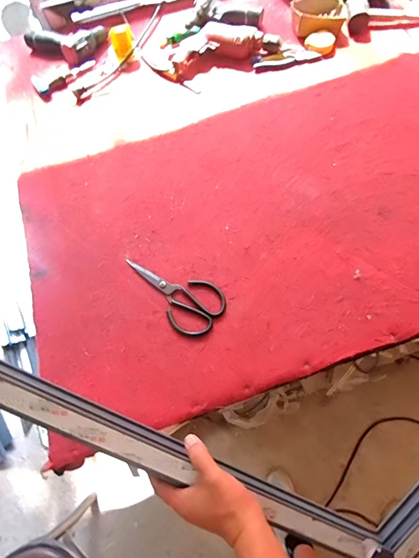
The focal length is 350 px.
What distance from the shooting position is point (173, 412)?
60.6 centimetres

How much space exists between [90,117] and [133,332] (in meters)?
0.643

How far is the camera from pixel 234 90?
3.187 ft

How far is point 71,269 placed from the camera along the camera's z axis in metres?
0.738

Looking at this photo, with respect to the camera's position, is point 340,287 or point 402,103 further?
point 402,103

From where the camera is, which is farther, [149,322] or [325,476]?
[325,476]

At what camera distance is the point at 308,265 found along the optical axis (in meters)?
0.705

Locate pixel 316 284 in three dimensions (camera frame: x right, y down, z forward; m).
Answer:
(0.211, 0.011, 0.688)

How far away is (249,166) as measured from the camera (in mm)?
834

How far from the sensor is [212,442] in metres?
1.304

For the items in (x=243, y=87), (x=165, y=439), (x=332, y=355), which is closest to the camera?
(x=165, y=439)

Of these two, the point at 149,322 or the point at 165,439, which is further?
the point at 149,322

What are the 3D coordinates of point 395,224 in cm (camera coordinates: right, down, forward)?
(39.5, -11.7, 74.5)

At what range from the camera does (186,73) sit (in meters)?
0.965

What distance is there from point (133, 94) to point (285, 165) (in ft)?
1.611

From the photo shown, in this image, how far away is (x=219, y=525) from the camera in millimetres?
448

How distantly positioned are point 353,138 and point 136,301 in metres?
0.651

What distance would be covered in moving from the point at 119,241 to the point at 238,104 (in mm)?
526

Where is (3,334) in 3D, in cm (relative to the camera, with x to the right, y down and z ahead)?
(-89.9, 24.3, 153.2)

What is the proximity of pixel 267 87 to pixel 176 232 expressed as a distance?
1.785ft

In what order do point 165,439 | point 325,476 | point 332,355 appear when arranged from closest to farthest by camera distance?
point 165,439 < point 332,355 < point 325,476

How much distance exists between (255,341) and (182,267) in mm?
210

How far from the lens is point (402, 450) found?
4.403 ft
